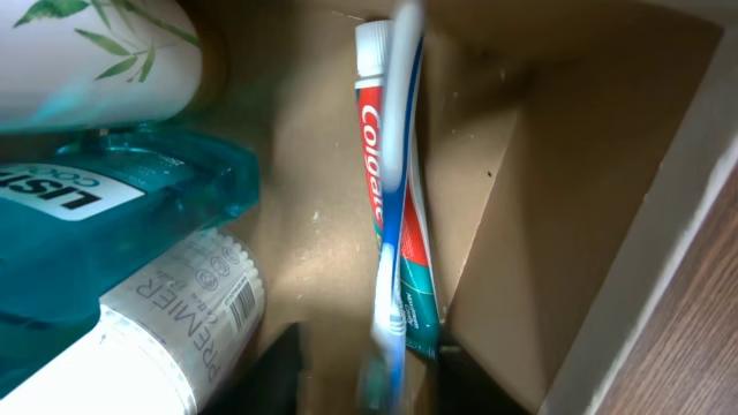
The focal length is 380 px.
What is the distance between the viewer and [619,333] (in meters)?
0.072

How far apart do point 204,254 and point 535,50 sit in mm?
151

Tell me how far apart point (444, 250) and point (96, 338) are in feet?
0.447

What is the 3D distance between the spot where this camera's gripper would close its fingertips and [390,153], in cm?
6.4

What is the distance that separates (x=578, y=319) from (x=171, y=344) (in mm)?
115

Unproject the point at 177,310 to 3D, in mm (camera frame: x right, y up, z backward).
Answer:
(-65, -34, -125)

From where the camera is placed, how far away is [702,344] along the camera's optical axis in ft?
0.603

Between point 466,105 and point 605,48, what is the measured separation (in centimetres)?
6.0

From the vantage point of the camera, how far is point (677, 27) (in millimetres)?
72

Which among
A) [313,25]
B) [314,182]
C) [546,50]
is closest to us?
[546,50]

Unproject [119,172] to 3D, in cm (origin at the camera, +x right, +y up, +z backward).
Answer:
(-7.0, 1.0, -10.4)

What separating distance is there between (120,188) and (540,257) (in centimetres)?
11.9

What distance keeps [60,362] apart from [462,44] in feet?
0.584

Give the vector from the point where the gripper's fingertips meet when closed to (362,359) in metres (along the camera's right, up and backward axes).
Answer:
(-0.003, -0.047, -0.106)

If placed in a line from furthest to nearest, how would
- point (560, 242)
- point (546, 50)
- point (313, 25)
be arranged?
point (313, 25)
point (546, 50)
point (560, 242)

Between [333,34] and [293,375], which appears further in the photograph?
[333,34]

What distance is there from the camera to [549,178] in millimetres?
118

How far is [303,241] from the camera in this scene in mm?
182

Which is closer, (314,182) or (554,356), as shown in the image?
(554,356)

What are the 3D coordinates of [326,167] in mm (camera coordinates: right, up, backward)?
(-19, 19, -170)

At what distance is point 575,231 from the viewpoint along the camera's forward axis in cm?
9.6

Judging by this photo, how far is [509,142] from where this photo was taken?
16.0cm

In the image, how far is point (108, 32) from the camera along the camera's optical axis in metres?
0.089

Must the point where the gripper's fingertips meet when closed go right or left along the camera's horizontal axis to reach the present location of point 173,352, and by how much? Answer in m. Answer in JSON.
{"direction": "left", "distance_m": 0.060}

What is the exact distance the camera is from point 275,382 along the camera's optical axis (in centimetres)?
6.7

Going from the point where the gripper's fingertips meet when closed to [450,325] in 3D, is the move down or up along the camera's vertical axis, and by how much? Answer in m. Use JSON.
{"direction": "down", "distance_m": 0.023}

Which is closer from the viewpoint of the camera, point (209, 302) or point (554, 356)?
point (554, 356)
